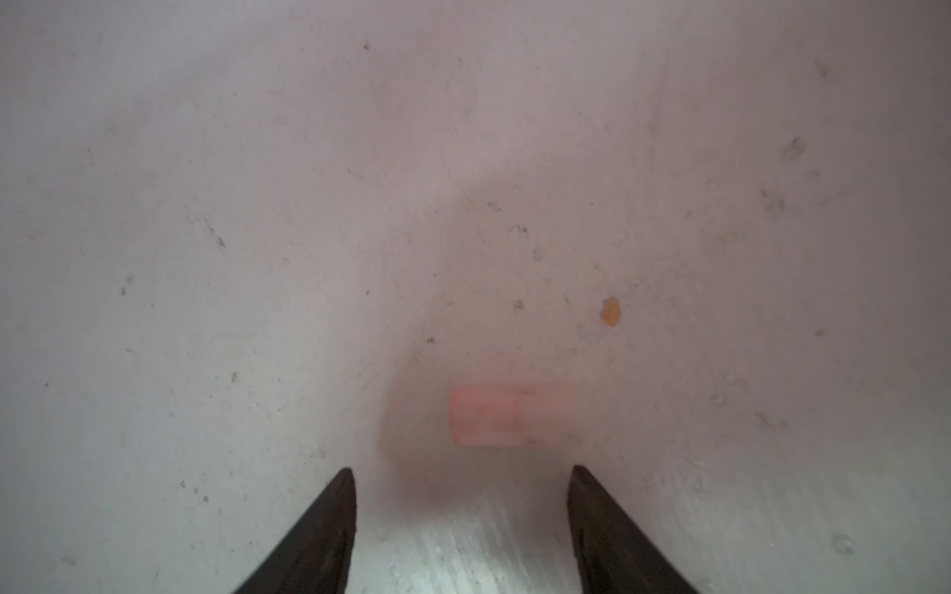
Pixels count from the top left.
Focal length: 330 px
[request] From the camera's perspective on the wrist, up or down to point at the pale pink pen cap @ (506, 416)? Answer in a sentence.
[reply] That's a move up.
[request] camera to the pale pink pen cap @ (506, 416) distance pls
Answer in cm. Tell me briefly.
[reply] Estimated at 10.3 centimetres.
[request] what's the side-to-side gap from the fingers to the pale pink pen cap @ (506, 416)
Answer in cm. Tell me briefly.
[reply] Close to 1.7 centimetres to the right.
